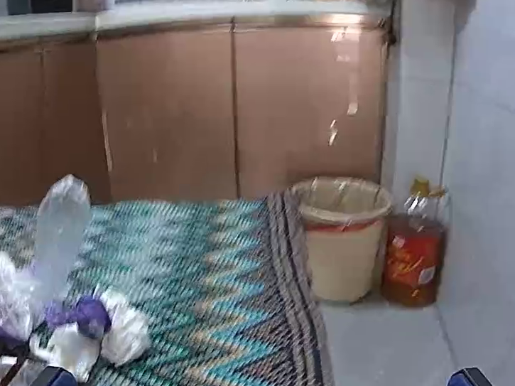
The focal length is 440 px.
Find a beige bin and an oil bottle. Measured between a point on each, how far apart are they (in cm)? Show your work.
Beige bin: at (350, 266), depth: about 112.1 cm
Oil bottle: at (418, 231), depth: about 107.4 cm
Offset across the image: about 19.4 cm
Depth offset = 112.1 - 107.4 = 4.7 cm
Total distance = sqrt(offset across the image^2 + depth offset^2) = sqrt(19.4^2 + 4.7^2) = 20.0 cm
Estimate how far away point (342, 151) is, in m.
1.31
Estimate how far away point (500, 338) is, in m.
0.72
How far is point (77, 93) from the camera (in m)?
1.16
